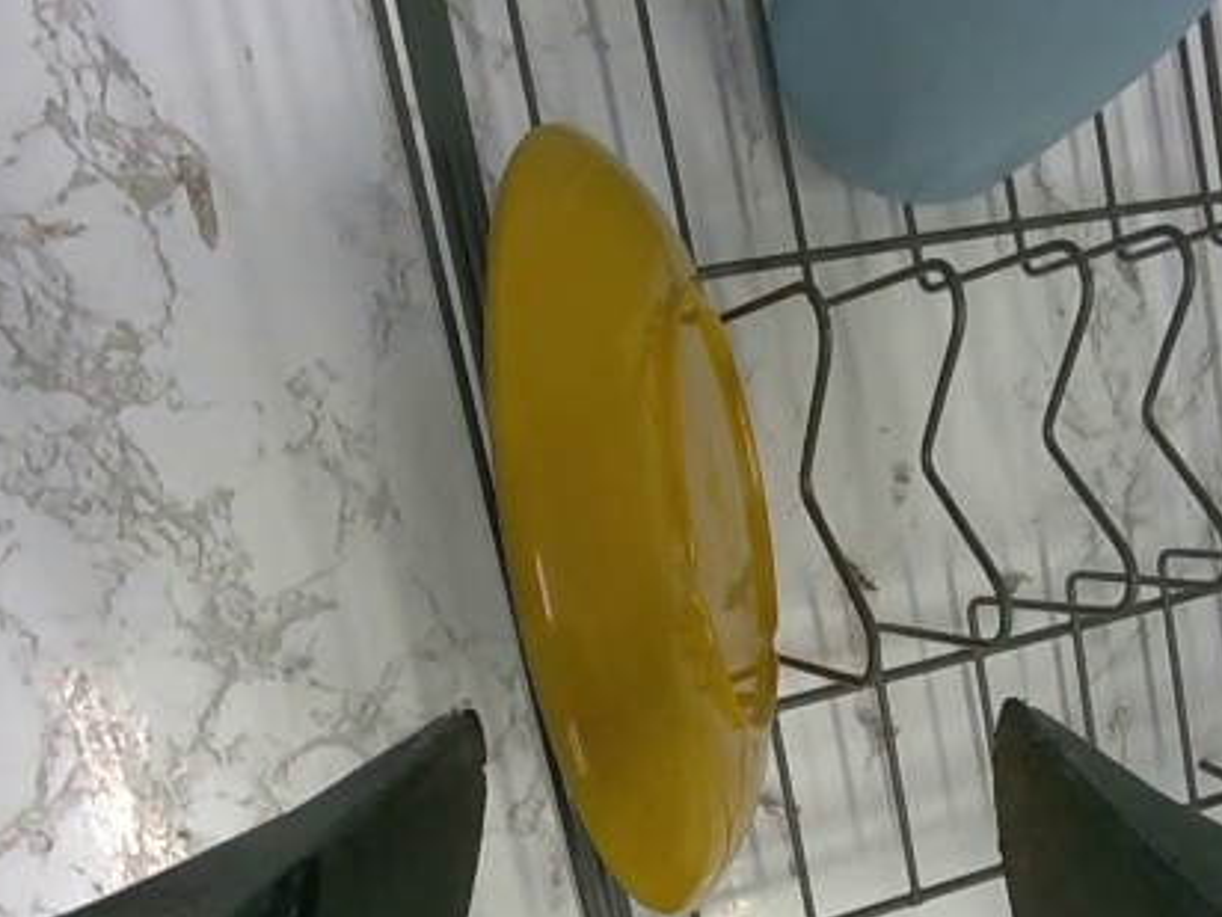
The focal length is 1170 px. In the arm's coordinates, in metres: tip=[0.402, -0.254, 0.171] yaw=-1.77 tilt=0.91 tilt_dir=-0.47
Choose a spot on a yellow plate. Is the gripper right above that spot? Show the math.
Yellow plate: at (636, 532)
Where the gripper would land: (675, 714)
Error right in the image ≈ -0.007 m
Error up in the image ≈ 0.027 m
Image right, in the arm's axes = (cos(yaw), sin(yaw)) = (cos(-1.77), sin(-1.77)) = (-0.198, -0.980)
Image up, in the arm's axes = (-sin(yaw), cos(yaw)) = (0.980, -0.198)
Move = error right × image right + error up × image up = -0.007 × (-0.198, -0.980) + 0.027 × (0.980, -0.198) = (0.028, 0.002) m
Target = tip + move = (0.402, -0.254) + (0.028, 0.002) = (0.430, -0.252) m
Length of the move = √(0.028² + 0.002²) = 0.028 m
Lined up (within 0.02 m)? 0.028 ≥ 0.02, so no
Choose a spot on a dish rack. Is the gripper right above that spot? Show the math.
Dish rack: at (1217, 529)
Where the gripper would land: (675, 714)
Error right in the image ≈ 0.207 m
Error up in the image ≈ 0.035 m
Image right, in the arm's axes = (cos(yaw), sin(yaw)) = (cos(-1.77), sin(-1.77)) = (-0.198, -0.980)
Image up, in the arm's axes = (-sin(yaw), cos(yaw)) = (0.980, -0.198)
Move = error right × image right + error up × image up = 0.207 × (-0.198, -0.980) + 0.035 × (0.980, -0.198) = (-0.007, -0.210) m
Target = tip + move = (0.402, -0.254) + (-0.007, -0.210) = (0.395, -0.464) m
Length of the move = √((-0.007)² + (-0.210)²) = 0.210 m
Lined up (within 0.02 m)? 0.210 ≥ 0.02, so no
